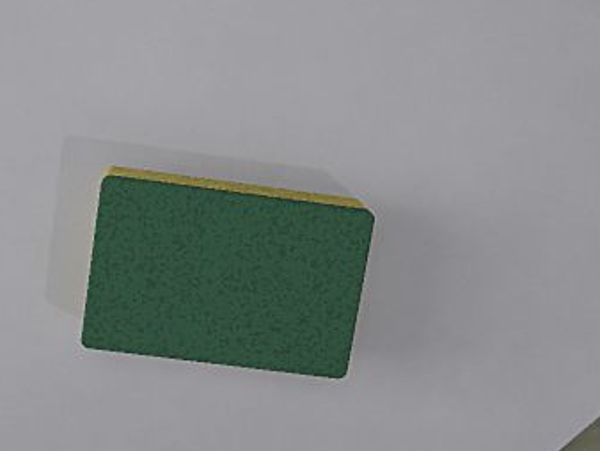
distance camera to the surface at column 584, row 96: 367 mm
the sponge at column 226, row 272 distance to camera: 335 mm
camera depth of the surface at column 206, row 16: 336 mm
the surface at column 22, row 199 depth from viewpoint: 342 mm
the surface at column 533, row 411 camera distance: 397 mm
3D distance between the surface at column 252, row 316 and the surface at column 132, row 134: 86 mm
the surface at column 405, row 299 depth (from camera): 377 mm
